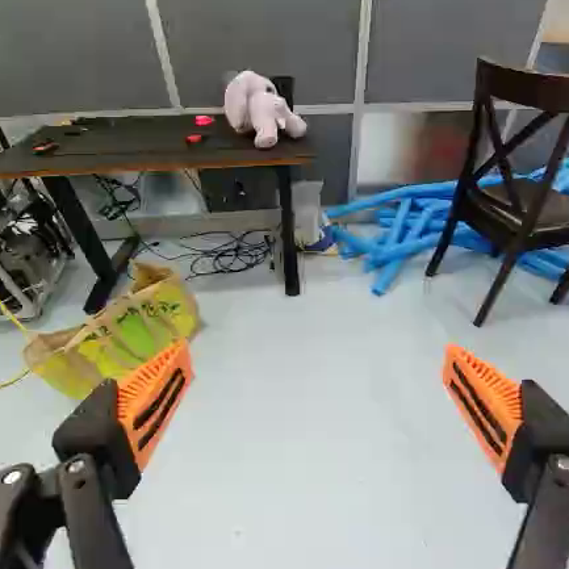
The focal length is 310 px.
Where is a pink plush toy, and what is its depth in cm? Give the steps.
Location: (263, 109)
Opposite edges: (230, 78), (278, 136)
Size in pixels = √((278 − 230)² + (136 − 78)²) = 75 px
Actual size ≈ 26.3 cm
Distance = focal length × actual size / size in pixels = 310 × 26.3 / 75 = 108.7 cm
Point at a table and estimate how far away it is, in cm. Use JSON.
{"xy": [136, 155], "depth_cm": 102.7}
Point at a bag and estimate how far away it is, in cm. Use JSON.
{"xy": [109, 346], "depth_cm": 99.3}
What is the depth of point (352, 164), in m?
1.706
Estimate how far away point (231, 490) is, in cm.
86.2
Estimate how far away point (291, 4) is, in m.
1.231
